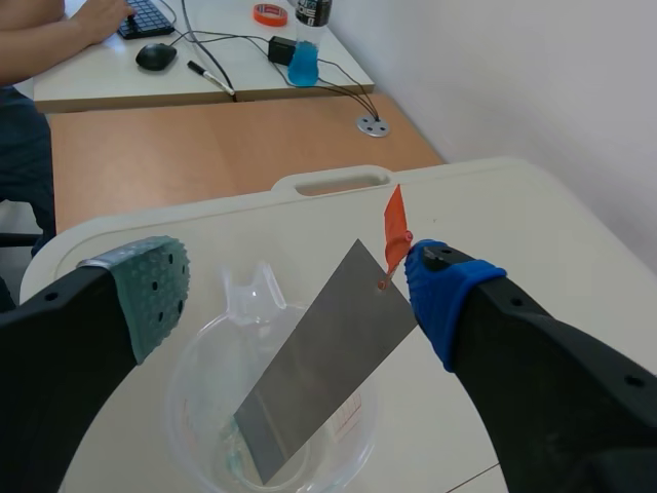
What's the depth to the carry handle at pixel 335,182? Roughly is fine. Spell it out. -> Four hundred twenty-seven millimetres
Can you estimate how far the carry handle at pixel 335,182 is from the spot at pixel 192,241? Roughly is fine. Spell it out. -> One hundred sixty-six millimetres
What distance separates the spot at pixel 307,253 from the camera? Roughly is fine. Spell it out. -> Three hundred forty-five millimetres
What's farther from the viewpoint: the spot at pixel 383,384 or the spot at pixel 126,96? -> The spot at pixel 126,96
